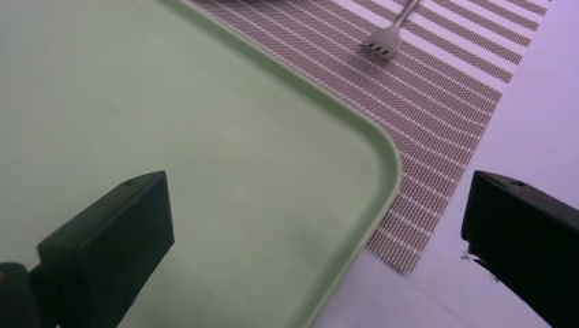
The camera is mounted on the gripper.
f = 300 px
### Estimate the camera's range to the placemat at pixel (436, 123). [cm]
about 19.5 cm

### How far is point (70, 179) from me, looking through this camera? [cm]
about 16.4 cm

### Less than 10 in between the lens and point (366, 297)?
yes

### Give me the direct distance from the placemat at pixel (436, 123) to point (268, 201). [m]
about 0.123 m

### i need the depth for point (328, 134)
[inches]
about 7.2 in

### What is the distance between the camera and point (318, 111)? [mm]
about 188 mm

